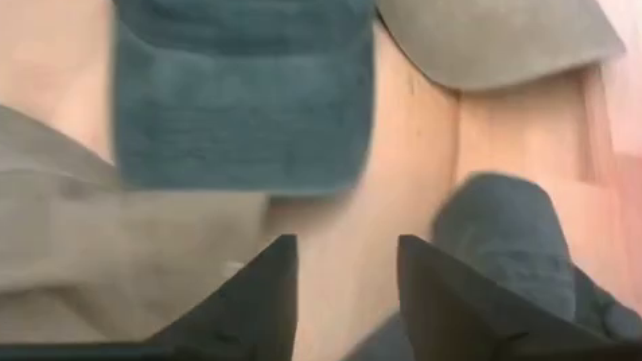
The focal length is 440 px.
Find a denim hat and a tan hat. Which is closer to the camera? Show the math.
Denim hat: pixel (242, 63), depth ≈ 21.6 cm
Tan hat: pixel (494, 16), depth ≈ 25.7 cm
Compare the depths: 21.6 < 25.7
Answer: denim hat
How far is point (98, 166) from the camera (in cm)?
22.7
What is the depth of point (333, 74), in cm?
23.1
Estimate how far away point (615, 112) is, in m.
0.27
